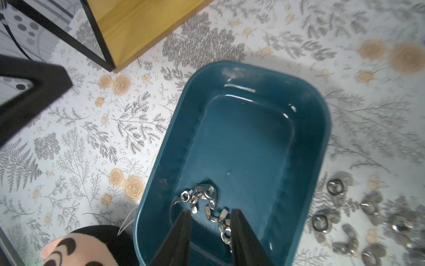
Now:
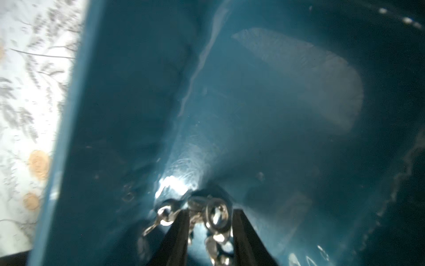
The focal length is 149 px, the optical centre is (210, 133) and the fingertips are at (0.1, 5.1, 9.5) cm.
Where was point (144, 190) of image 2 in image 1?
[174, 182]
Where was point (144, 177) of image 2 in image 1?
[175, 175]
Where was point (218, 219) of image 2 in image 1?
[211, 192]
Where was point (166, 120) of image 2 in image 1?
[186, 148]
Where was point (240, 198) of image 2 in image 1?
[220, 184]
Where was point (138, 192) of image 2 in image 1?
[170, 183]
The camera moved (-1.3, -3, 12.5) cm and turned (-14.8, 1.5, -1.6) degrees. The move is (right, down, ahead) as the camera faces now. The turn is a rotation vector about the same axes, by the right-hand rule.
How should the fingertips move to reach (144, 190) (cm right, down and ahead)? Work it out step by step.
In image 1: (174, 182)
Lens distortion: small
Corrected for the turn = (174, 182) rotated by (14.8, -1.5, 1.6) degrees = (171, 141)
Disparity in y = 141 - 190 = -49 px
Pixels from centre = 141 - 133 = 8 px
Depth = (focal length × move down - pixels from centre × move ahead) / disparity = (149 × (-3) - 8 × 12.5) / (-49) = (-447 - 100) / (-49) = -547 / (-49) = 11.2 cm
Right of the camera ≈ -5.0 cm
Down from the camera ≈ 4.0 cm
From the fingertips = (right, down, depth) - fingertips = (-5.0, 4.0, 11.2) - (0.1, 5.1, 9.5) = (-5.1, -1.1, 1.7) cm
Between the fingers? no
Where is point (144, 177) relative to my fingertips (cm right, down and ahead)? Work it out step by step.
In image 1: (175, 175)
Lens distortion: small
Corrected for the turn = (175, 175) rotated by (14.8, -1.5, 1.6) degrees = (172, 135)
Disparity in y = 135 - 177 = -42 px
Pixels from centre = 135 - 133 = 2 px
Depth = (focal length × move down - pixels from centre × move ahead) / disparity = (149 × (-3) - 2 × 12.5) / (-42) = (-447 - 25) / (-42) = -472 / (-42) = 11.2 cm
Right of the camera ≈ -4.9 cm
Down from the camera ≈ 3.1 cm
From the fingertips = (right, down, depth) - fingertips = (-4.9, 3.1, 11.2) - (0.1, 5.1, 9.5) = (-5.0, -2.0, 1.7) cm
Between the fingers? no
